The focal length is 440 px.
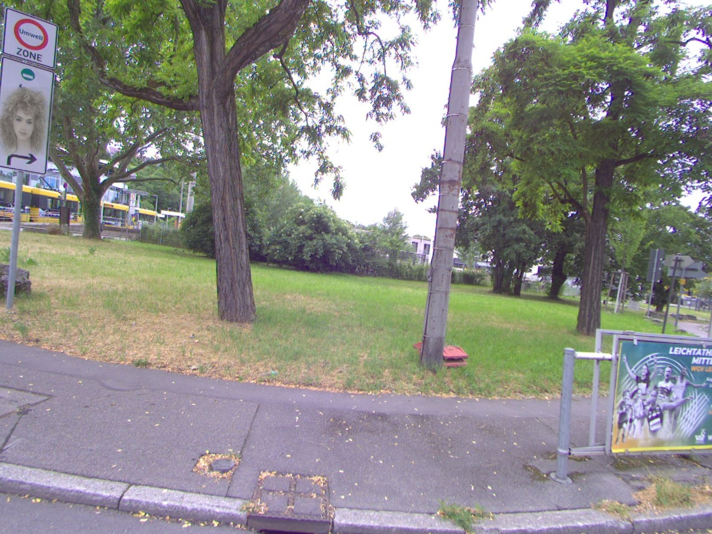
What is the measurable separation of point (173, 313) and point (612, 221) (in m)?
10.1

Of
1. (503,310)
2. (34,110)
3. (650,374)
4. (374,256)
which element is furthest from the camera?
(374,256)

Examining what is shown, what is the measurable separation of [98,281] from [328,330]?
5662 millimetres

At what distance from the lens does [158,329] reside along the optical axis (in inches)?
243

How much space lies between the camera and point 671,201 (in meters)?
9.32

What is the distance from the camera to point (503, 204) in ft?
97.4

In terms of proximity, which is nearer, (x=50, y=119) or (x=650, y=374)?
(x=650, y=374)

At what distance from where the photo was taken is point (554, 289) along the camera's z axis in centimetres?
3388

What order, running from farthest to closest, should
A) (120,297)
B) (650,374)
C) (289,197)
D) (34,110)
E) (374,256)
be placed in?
(289,197)
(374,256)
(120,297)
(34,110)
(650,374)

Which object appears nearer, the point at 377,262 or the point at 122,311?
the point at 122,311

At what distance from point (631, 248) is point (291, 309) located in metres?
20.0

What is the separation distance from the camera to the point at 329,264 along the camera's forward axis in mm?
24481

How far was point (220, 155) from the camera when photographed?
21.9 ft

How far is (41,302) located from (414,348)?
571 cm

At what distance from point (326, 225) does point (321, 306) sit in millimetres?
14248

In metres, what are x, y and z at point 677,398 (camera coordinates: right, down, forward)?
(2.71, 1.06, 3.71)

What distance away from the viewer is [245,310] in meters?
7.07

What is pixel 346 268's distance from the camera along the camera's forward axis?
2836 centimetres

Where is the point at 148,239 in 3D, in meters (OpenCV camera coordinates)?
(-16.70, -2.16, 35.18)

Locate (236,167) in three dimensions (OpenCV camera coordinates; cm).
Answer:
(-187, -149, 687)

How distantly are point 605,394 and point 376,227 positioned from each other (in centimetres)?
2341

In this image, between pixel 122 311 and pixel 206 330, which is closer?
pixel 206 330

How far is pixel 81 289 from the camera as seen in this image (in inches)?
332
